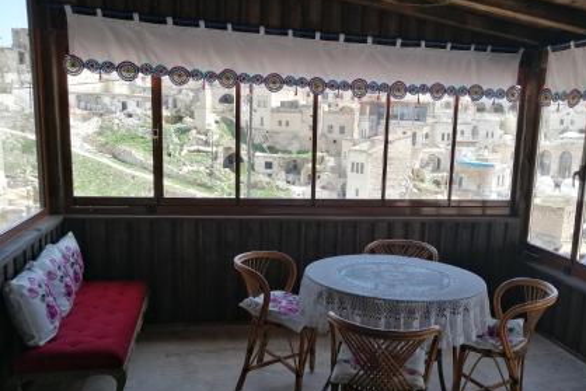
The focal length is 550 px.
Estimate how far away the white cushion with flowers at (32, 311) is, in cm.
271.9
